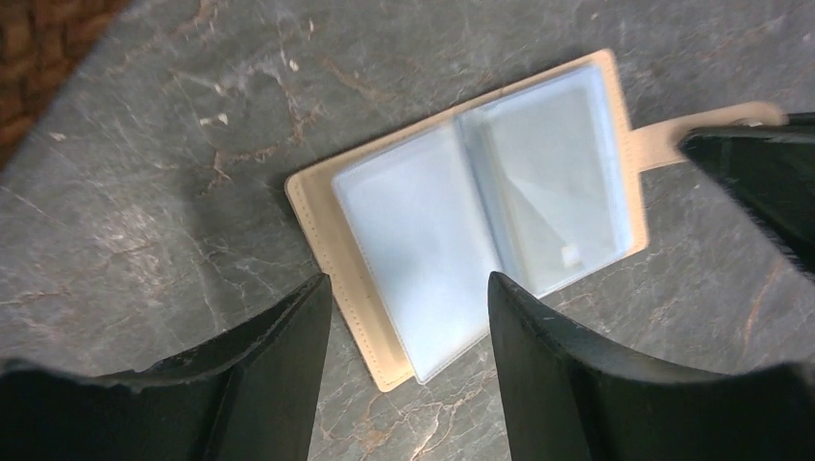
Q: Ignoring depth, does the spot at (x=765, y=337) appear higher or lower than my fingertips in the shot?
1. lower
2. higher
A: 1
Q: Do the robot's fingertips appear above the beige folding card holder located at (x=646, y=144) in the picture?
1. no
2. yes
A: 1
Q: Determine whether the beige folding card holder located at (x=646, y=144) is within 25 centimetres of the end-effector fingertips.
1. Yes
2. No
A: 1
